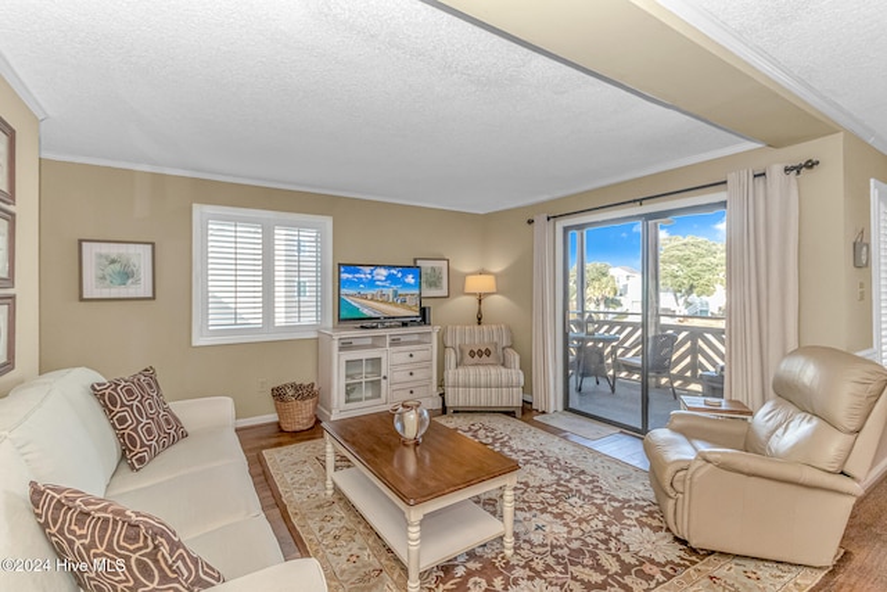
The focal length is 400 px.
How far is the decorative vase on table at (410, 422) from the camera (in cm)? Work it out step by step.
Endpoints: (410, 400), (410, 444)
Actual size: about 26.0 cm
Apparent size = 444 - 400 = 44 px
Depth = focal length * actual size / apparent size = 400 * 26.0 / 44 = 236.4 cm
